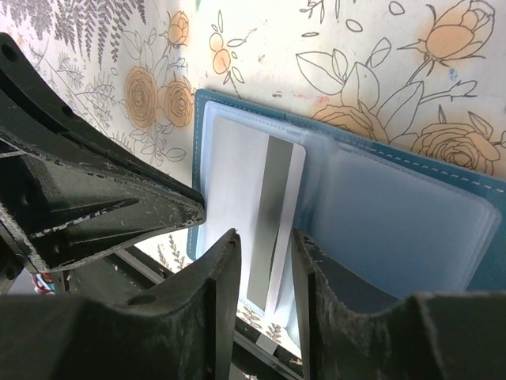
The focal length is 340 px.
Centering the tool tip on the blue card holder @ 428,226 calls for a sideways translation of 55 mm right.
